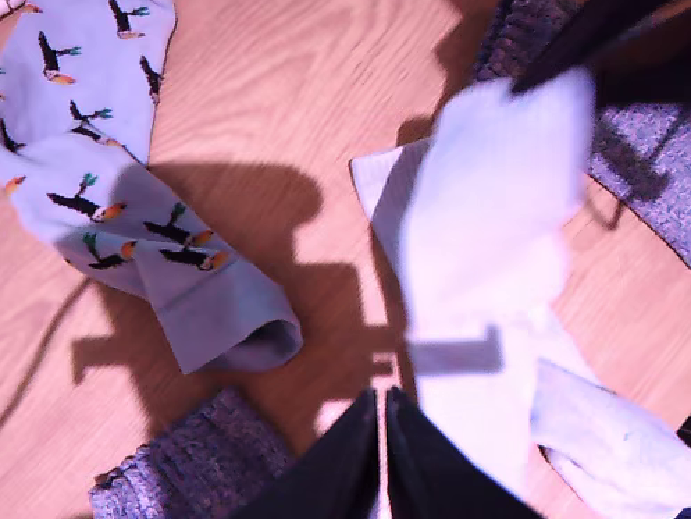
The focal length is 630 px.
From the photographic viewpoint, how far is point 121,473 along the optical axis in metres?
0.297

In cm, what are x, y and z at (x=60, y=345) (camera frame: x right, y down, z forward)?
(-14.1, 4.3, 31.6)

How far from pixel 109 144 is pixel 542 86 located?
0.204 m

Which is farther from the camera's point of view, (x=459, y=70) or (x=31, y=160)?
(x=459, y=70)

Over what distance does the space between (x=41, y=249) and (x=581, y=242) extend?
28.3cm

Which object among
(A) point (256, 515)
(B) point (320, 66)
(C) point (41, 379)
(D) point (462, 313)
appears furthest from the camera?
(B) point (320, 66)

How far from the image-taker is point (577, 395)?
29.5 centimetres

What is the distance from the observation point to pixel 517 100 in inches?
8.91

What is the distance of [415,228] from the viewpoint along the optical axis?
0.844 feet

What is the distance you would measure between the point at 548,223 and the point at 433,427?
156 mm

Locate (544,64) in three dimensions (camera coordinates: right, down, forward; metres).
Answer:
(0.066, -0.065, 0.210)

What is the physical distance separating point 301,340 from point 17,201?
0.457ft

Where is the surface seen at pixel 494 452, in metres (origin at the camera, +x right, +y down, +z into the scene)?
(0.064, 0.084, 0.270)

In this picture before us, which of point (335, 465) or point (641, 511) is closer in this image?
point (335, 465)

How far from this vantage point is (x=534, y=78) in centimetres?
21.5

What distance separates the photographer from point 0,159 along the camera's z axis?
282 mm

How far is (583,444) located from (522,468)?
3.7cm

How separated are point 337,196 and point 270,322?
89mm

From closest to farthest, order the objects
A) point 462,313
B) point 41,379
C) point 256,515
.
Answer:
point 256,515 < point 462,313 < point 41,379

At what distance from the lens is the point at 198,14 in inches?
14.05

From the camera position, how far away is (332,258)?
331mm

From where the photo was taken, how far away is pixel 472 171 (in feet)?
0.793

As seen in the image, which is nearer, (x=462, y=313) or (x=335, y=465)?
(x=335, y=465)
